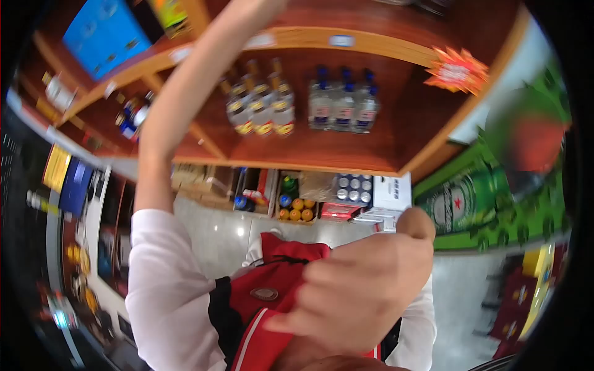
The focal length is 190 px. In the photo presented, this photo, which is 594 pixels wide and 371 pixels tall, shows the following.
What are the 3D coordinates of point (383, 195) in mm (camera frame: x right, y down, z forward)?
(521, 111, 931)

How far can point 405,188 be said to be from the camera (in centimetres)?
91.4

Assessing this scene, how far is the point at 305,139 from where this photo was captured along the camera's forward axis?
708 millimetres

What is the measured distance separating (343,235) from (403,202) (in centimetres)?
78.8

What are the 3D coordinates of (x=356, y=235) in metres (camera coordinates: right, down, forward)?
(0.604, 0.530, 1.522)

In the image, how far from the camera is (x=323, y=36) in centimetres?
20.1

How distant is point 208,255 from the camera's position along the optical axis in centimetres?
152.3

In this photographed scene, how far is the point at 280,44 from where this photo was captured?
0.224m

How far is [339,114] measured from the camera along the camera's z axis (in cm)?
58.5

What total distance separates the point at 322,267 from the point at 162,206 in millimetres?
209

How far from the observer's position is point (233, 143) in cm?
68.0

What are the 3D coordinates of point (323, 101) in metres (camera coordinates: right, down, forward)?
(0.111, -0.228, 0.558)

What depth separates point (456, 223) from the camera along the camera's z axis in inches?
29.56

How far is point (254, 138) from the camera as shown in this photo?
2.287 feet
